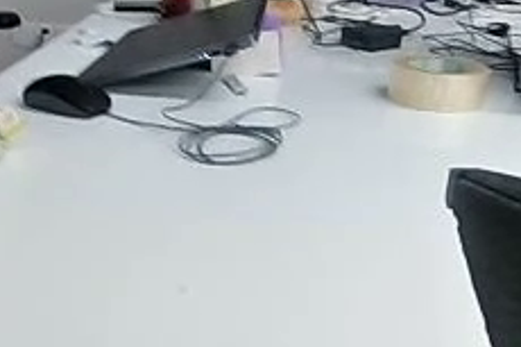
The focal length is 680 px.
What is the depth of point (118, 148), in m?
0.653
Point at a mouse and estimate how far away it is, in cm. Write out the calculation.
Location: (60, 96)
Endpoints: (26, 90), (109, 102)
Size in the image = √((109 − 26)² + (102 − 90)²) = 84 px
True size ≈ 9.1 cm
Depth = focal length × true size / size in the image = 680 × 9.1 / 84 = 73.7 cm
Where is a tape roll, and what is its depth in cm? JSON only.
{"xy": [431, 85], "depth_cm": 77.7}
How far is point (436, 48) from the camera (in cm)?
104.6
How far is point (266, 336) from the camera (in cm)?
39.1
